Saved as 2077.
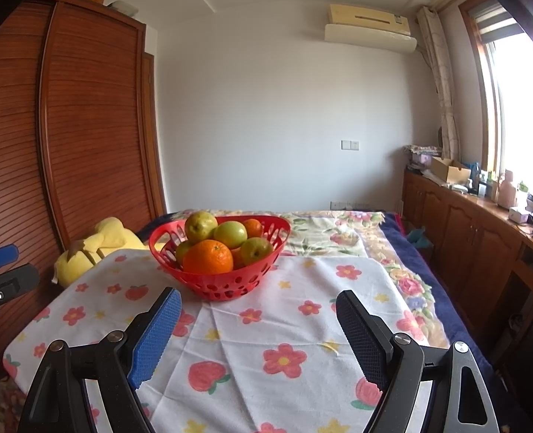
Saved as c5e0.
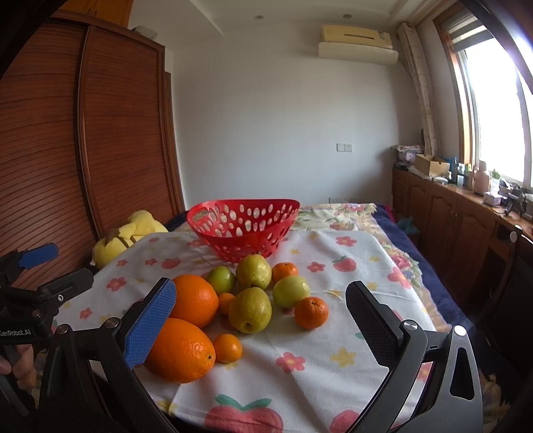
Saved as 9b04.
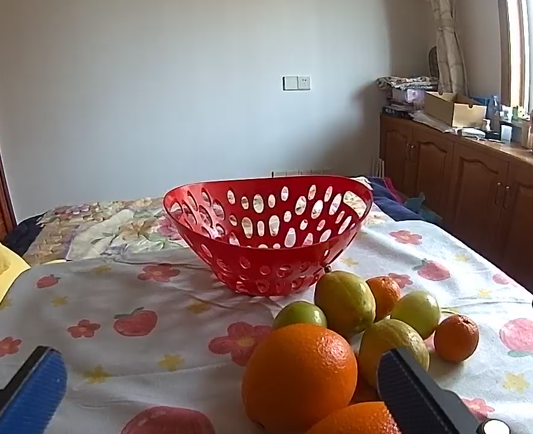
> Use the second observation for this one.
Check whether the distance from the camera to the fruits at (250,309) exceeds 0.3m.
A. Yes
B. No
B. No
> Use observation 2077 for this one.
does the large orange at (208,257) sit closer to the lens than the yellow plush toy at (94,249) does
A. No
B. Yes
B. Yes
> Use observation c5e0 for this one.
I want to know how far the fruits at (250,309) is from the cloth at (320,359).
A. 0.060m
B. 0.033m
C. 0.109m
C. 0.109m
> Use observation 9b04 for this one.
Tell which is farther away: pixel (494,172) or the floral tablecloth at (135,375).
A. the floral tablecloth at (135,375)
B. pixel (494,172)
B. pixel (494,172)
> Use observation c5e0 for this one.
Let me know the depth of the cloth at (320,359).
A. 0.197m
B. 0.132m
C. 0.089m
A. 0.197m
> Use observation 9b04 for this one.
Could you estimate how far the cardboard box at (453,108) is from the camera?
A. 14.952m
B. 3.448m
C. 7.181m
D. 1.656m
D. 1.656m
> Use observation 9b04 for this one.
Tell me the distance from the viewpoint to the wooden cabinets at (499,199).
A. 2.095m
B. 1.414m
B. 1.414m
